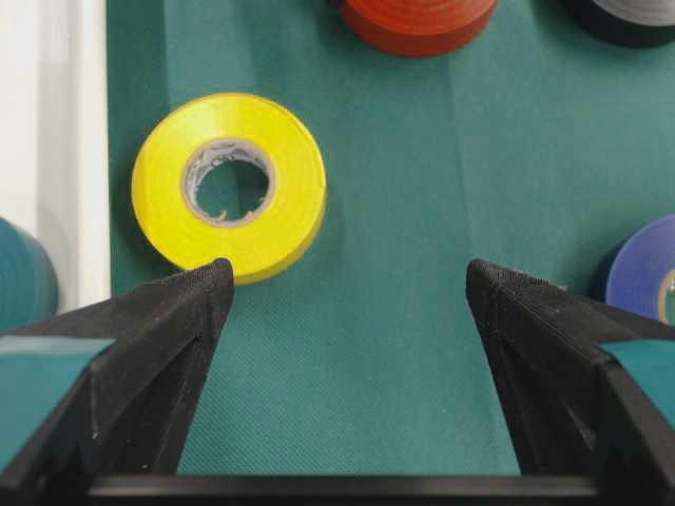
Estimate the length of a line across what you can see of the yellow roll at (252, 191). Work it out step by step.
Actual size ≈ 7.4 cm
Opposite edges: (136, 159), (323, 211)
Apparent size = sqrt((323 - 136)^2 + (211 - 159)^2) = 194 px
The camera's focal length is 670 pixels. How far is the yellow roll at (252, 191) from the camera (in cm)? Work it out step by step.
Distance from the camera = focal length * actual size / apparent size = 670 * 7.4 / 194 = 25.6 cm
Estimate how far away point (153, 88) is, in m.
0.28
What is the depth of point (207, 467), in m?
0.24
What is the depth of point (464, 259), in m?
0.27
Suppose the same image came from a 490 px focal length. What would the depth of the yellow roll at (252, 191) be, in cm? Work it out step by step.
Distance from the camera = focal length * actual size / apparent size = 490 * 7.4 / 194 = 18.7 cm
